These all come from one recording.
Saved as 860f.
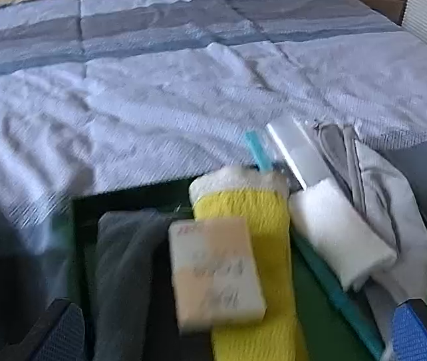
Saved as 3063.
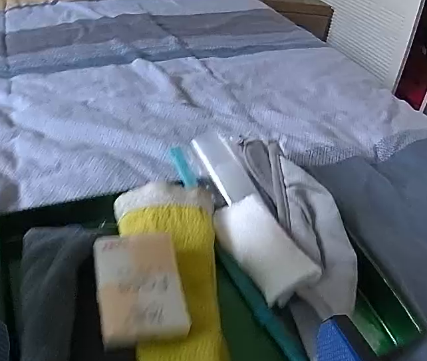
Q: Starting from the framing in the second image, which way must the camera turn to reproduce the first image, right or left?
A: Left.
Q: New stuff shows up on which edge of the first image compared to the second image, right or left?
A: Left.
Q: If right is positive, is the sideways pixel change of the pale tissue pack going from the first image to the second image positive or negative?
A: Negative.
